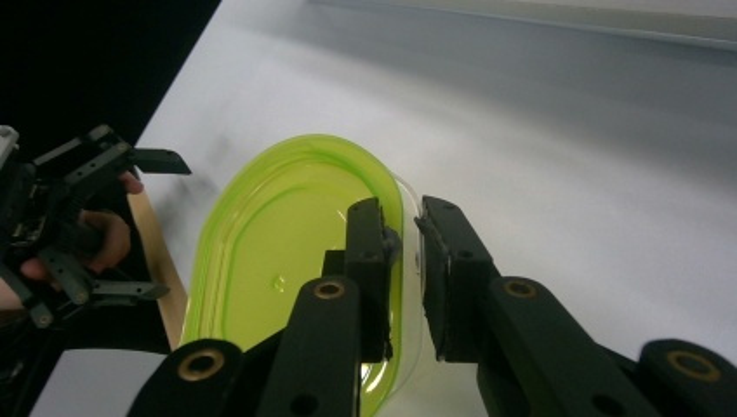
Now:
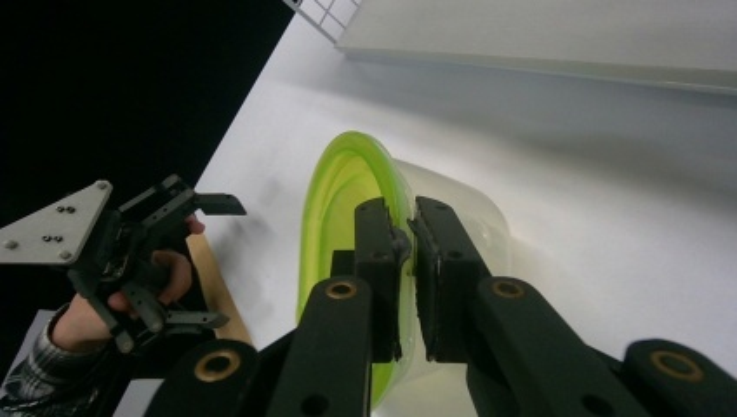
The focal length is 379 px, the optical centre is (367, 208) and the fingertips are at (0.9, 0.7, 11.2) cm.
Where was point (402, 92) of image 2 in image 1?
[369, 42]
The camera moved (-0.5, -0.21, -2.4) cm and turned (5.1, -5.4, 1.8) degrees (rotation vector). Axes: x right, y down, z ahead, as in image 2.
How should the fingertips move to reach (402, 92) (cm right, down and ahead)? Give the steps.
In image 1: (369, 42)
Lens distortion: small, but the shift is too small to rely on once the turn is undone
Depth ≈ 27.6 cm
Right of the camera = (x − centre x) × depth / focal length = (402 − 367) × 27.6 / 379 = 2.5 cm
Down from the camera = (y − centre y) × depth / focal length = (92 − 208) × 27.6 / 379 = -8.4 cm
Offset = (right, down, depth) − fingertips = (2.5, -8.4, 27.6) − (0.9, 0.7, 11.2) = (1.6, -9.1, 16.4) cm
Between the fingers? no
